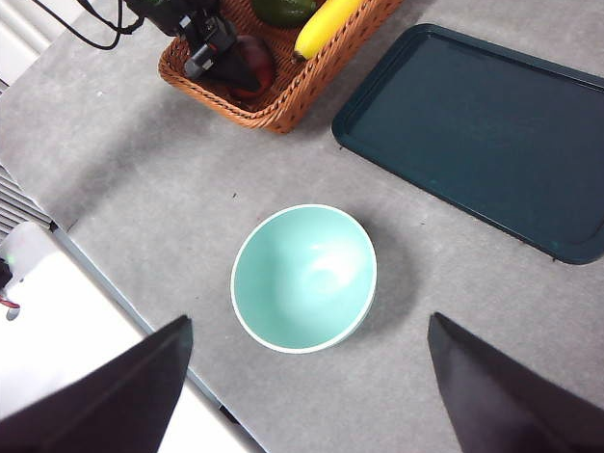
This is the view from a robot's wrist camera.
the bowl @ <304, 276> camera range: 0.39 m
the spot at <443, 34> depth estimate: 0.45 m
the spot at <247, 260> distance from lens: 0.36 m
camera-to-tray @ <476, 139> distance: 0.39 m
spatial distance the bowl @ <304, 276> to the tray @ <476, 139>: 0.20 m
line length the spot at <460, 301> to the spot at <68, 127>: 0.55 m
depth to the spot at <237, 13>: 0.53 m
